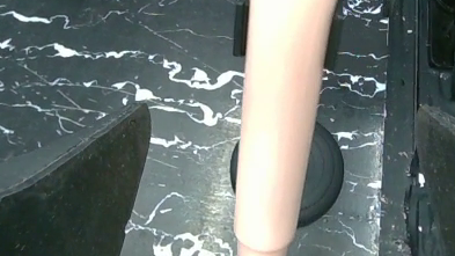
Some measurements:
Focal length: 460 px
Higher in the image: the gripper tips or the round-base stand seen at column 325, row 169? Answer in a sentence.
In the image, the gripper tips appear higher than the round-base stand seen at column 325, row 169.
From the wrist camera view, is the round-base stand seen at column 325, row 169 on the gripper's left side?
Nope.
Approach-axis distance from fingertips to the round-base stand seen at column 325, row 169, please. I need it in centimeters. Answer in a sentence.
The gripper's remaining advance to be level with the round-base stand seen at column 325, row 169 is 11.7 cm.
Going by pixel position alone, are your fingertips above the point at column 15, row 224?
Yep.
